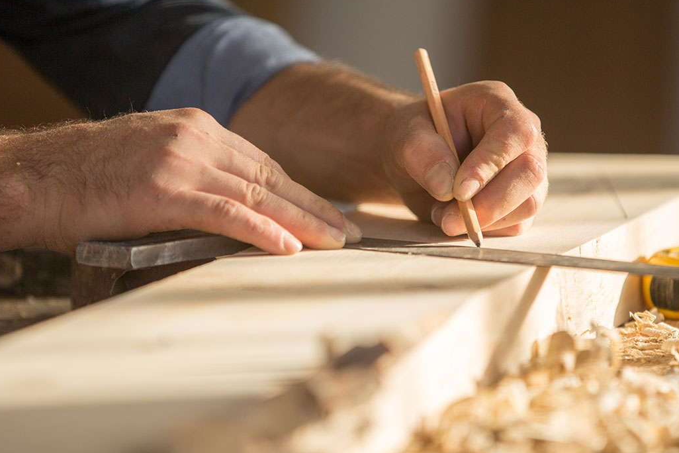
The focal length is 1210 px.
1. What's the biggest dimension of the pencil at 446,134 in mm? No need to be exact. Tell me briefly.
Estimated 110 mm.
